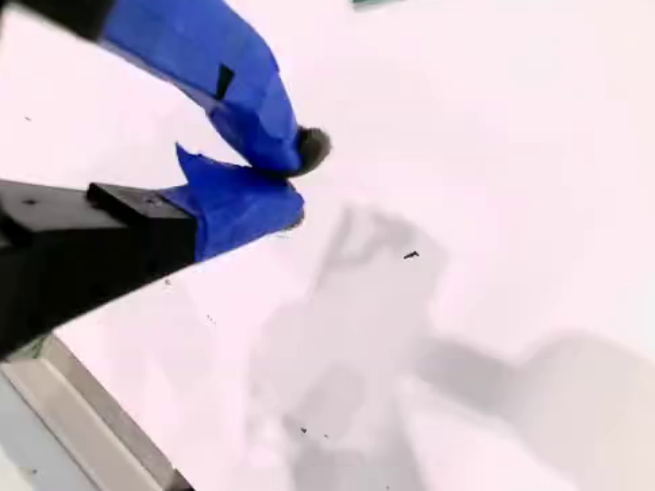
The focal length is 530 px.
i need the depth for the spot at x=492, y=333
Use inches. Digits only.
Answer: 6.1
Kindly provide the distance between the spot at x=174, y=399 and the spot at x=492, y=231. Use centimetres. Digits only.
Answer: 14.8
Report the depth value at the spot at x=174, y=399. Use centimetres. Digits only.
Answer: 22.2
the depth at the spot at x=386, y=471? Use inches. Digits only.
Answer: 6.9
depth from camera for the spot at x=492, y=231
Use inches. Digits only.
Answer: 6.0
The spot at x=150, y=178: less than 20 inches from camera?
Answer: yep
